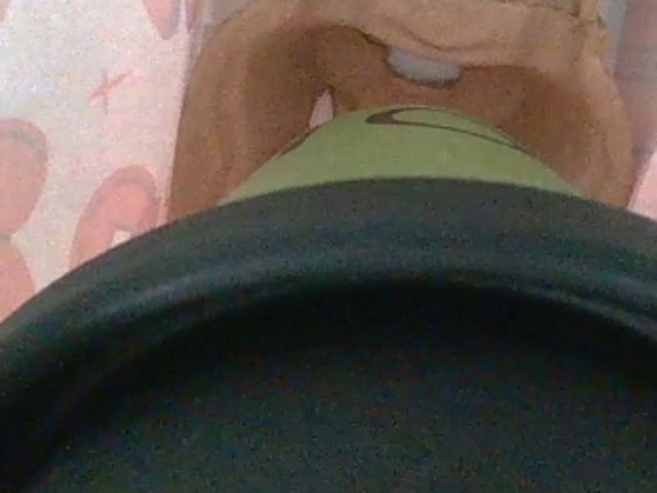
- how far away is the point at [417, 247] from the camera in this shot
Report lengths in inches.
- approx. 2.1 inches
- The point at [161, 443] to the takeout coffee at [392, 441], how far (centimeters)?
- approx. 1.5 centimeters
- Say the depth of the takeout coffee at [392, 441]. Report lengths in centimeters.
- approx. 4.8 centimeters
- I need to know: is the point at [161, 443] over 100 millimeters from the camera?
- no
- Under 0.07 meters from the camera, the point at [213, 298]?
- yes
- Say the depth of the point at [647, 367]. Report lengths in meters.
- approx. 0.055 meters
